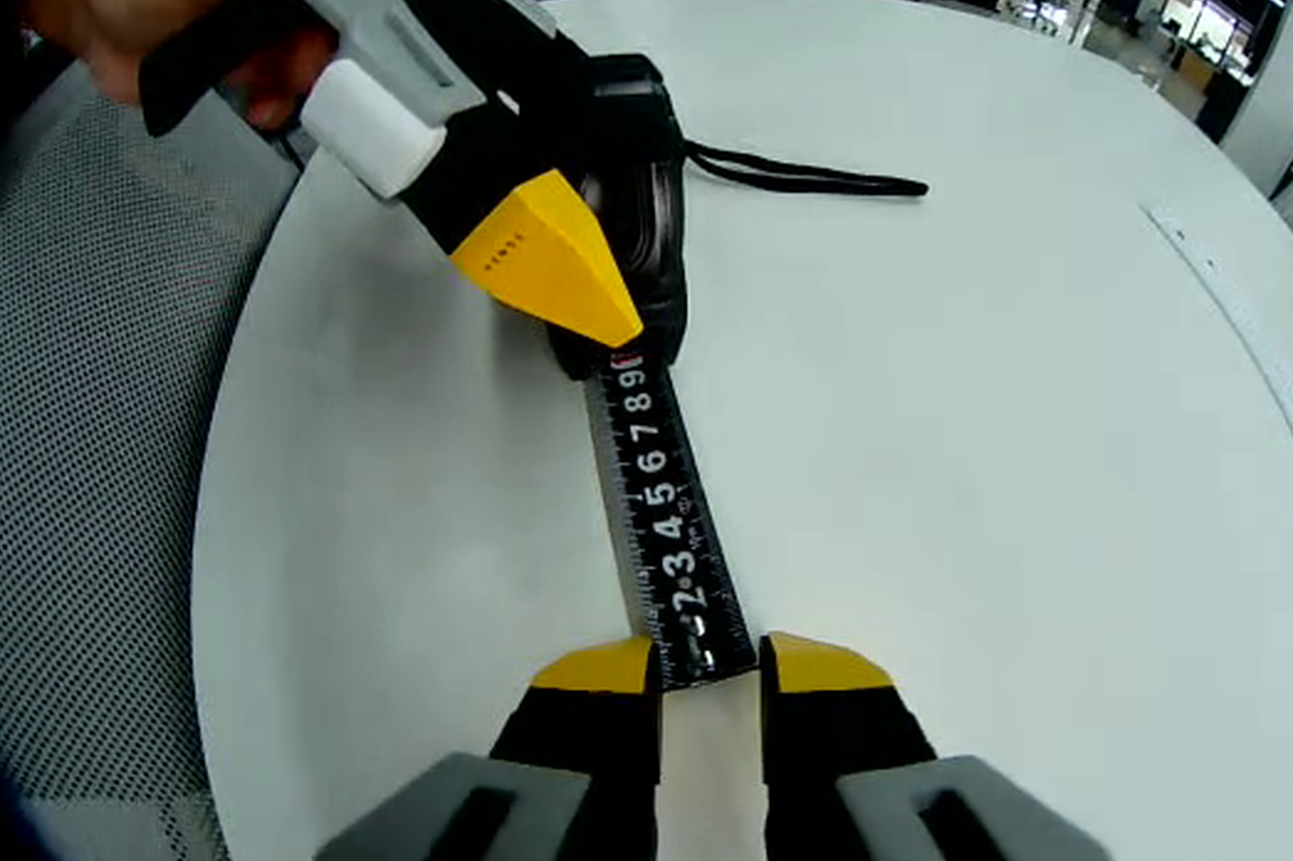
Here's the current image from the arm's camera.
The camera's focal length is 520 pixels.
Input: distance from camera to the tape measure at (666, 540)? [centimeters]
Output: The tape measure at (666, 540) has a depth from the camera of 12.7cm.
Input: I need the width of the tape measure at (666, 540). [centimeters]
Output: For the tape measure at (666, 540), the width is 2.6cm.
